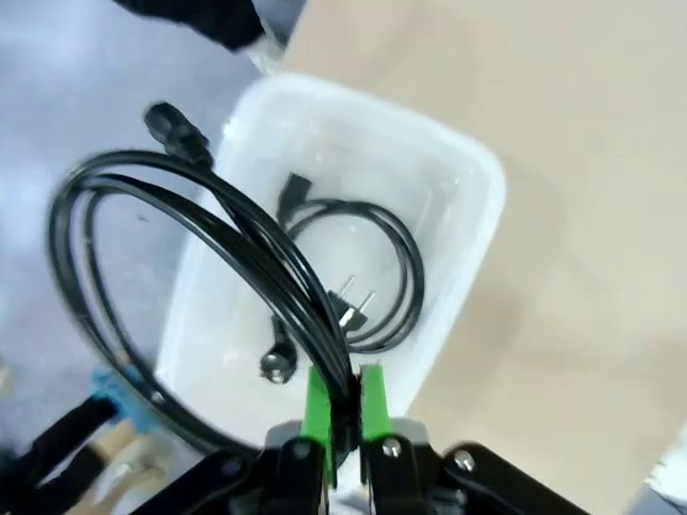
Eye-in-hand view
[INFO] the spot at column 674, row 213 vs the spot at column 115, row 107 closest: spot at column 674, row 213
[INFO] the spot at column 15, row 88 vs the spot at column 629, row 483 closest: spot at column 629, row 483
[INFO] the spot at column 78, row 466 vs the spot at column 629, row 173 closest: spot at column 629, row 173
[INFO] the spot at column 653, row 110 camera range (centimetres): 35.6
